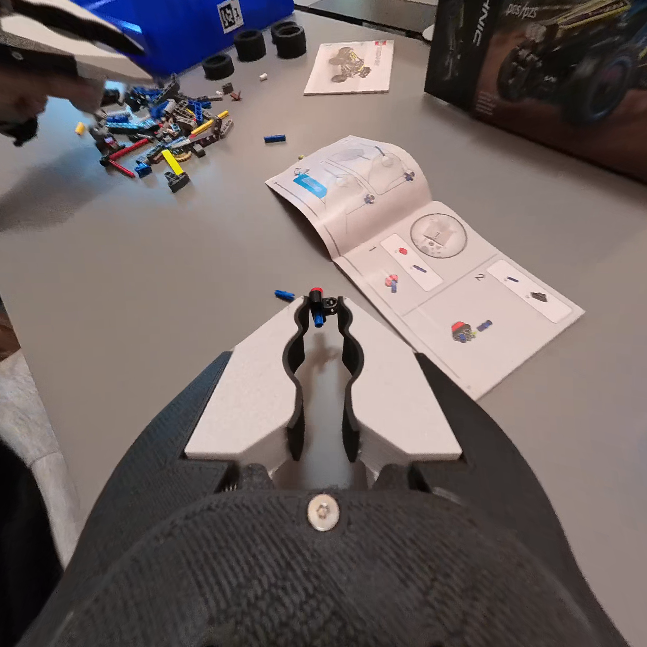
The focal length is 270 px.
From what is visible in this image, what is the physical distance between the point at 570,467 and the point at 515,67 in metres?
0.31

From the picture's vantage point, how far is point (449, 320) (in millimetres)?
181

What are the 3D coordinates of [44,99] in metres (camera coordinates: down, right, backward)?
(-0.218, -0.270, -0.263)

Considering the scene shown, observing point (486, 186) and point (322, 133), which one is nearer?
point (486, 186)

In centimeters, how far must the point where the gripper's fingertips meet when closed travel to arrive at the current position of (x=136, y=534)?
12.1

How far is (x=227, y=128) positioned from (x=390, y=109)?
0.19 metres

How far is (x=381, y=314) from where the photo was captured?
18.9 centimetres

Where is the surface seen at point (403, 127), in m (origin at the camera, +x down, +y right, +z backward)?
(-0.209, 0.085, -0.290)

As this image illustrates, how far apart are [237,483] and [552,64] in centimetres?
34.9

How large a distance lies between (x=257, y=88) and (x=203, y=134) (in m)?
0.12

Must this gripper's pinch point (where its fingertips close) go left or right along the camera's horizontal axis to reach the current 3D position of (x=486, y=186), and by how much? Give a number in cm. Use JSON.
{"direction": "right", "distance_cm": 14.2}

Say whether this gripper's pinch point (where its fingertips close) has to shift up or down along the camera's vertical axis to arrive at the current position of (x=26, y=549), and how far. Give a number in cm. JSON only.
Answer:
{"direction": "down", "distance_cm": 15.6}

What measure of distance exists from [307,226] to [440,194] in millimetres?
119

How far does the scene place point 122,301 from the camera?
0.22 metres

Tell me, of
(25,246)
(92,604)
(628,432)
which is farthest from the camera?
(25,246)

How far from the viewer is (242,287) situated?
0.699ft

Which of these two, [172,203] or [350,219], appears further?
[172,203]

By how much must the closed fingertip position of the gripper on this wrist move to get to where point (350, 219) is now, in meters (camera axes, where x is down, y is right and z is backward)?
(-0.067, 0.021, -0.060)

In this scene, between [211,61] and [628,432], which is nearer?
[628,432]

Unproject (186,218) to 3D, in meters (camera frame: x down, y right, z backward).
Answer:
(-0.099, -0.129, -0.257)

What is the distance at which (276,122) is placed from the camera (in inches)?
12.56

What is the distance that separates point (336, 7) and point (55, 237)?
582mm

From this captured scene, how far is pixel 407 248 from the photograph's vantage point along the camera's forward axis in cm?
20.9

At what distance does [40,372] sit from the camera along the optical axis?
0.641ft

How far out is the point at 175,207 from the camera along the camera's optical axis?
26.6cm

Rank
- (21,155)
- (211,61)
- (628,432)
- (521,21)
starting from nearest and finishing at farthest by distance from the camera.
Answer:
(628,432) < (521,21) < (21,155) < (211,61)

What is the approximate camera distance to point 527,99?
0.787 ft
